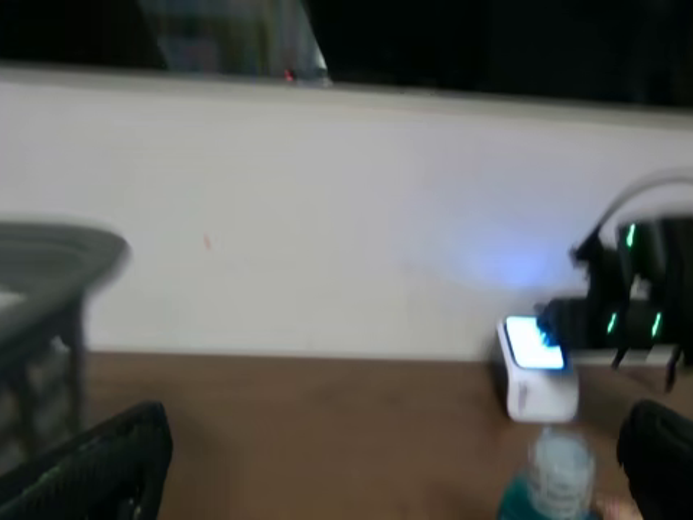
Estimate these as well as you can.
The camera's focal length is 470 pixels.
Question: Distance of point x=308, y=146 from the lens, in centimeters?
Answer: 61.5 centimeters

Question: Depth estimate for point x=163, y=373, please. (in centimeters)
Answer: 65.4 centimeters

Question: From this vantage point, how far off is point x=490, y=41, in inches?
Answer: 23.6 inches

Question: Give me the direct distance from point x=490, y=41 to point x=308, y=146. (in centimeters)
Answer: 27.7 centimeters

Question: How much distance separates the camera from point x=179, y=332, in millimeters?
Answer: 703 millimeters

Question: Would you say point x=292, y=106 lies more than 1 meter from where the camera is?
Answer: no

